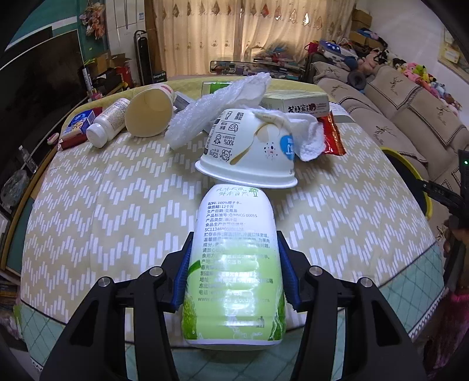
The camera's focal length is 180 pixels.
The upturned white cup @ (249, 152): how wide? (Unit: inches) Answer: 2.8 inches.
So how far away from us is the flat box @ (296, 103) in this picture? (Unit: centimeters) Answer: 17.7 centimeters.
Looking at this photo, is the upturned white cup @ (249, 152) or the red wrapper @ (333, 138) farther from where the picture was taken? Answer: The red wrapper.
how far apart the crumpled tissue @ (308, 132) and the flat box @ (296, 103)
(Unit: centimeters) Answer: 4.6 centimeters.
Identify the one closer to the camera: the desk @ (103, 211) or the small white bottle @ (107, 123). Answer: The desk.
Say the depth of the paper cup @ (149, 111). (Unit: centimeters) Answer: 20.3 centimeters.
